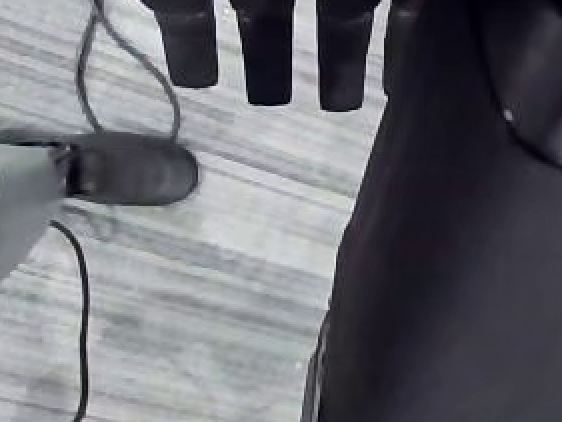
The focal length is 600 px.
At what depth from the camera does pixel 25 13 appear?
0.59 meters

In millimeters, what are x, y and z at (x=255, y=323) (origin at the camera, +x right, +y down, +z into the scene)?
(-26, 116, 670)

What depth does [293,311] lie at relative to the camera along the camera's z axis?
2.206ft

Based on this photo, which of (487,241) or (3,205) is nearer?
(487,241)

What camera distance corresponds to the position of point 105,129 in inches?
24.36

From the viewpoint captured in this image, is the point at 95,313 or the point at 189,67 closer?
the point at 189,67

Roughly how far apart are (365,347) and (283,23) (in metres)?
0.09

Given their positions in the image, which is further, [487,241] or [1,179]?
[1,179]

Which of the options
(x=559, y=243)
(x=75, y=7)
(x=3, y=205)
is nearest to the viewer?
(x=559, y=243)

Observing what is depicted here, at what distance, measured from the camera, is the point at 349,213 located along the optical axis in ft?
2.17

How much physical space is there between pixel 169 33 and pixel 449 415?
11.0cm

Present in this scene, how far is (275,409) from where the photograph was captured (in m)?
0.69

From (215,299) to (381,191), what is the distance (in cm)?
60.4

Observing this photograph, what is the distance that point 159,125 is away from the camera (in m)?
0.62

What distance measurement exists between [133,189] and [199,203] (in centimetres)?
6.9

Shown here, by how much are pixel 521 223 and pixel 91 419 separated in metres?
0.68

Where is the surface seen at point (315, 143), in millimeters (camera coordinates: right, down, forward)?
(36, -74, 647)

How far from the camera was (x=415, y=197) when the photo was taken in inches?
2.44

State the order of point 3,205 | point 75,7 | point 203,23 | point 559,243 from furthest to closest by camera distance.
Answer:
point 75,7
point 3,205
point 203,23
point 559,243

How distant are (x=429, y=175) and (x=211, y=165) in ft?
1.92

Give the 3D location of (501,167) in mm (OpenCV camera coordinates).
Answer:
(20, -4, 53)

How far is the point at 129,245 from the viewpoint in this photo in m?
0.64

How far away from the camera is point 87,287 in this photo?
0.67 metres
